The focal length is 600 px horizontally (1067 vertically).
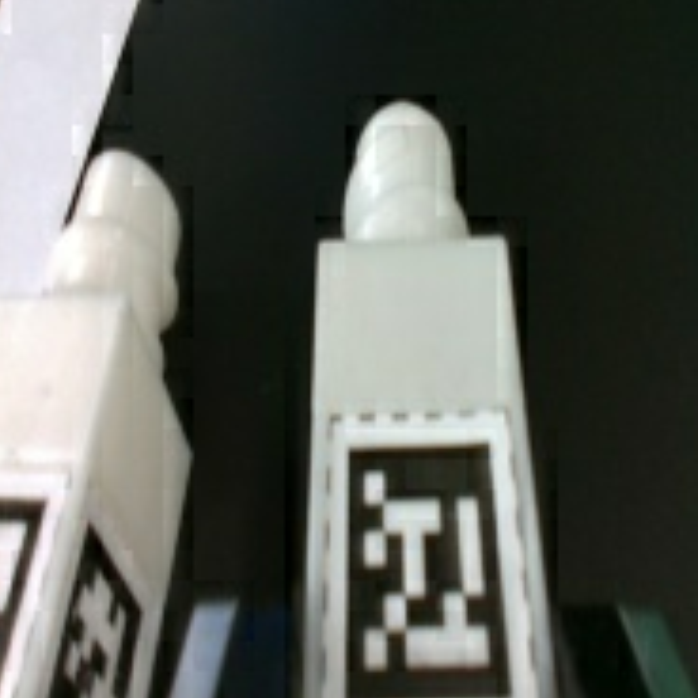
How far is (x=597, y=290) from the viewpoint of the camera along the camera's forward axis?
0.419ft

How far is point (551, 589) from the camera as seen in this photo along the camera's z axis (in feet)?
0.350

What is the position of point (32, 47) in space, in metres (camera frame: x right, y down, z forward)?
(-0.097, -0.052, 0.189)

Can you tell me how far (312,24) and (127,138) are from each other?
5.5 cm

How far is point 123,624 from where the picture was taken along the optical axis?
102 millimetres

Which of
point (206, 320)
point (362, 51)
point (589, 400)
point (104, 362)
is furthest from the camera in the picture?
point (362, 51)

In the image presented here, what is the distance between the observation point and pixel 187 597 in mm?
118

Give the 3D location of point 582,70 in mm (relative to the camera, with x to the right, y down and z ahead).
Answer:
(61, -41, 152)

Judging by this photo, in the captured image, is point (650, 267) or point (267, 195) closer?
point (650, 267)

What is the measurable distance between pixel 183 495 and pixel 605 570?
8.2 centimetres

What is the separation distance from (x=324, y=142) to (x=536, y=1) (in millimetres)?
64

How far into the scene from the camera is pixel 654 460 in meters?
0.112

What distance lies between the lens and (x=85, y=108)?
174mm

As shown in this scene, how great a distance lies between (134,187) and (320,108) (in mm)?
55

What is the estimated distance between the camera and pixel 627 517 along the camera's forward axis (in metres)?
0.109

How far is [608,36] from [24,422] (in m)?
0.144

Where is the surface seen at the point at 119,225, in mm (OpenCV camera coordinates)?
(-44, -13, 118)

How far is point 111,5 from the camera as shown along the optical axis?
0.627 feet

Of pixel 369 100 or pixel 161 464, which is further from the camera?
pixel 369 100

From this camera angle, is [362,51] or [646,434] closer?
[646,434]

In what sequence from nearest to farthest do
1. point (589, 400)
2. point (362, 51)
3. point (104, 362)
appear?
1. point (104, 362)
2. point (589, 400)
3. point (362, 51)

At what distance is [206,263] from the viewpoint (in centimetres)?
14.7

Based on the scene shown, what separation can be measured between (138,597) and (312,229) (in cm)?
6.3
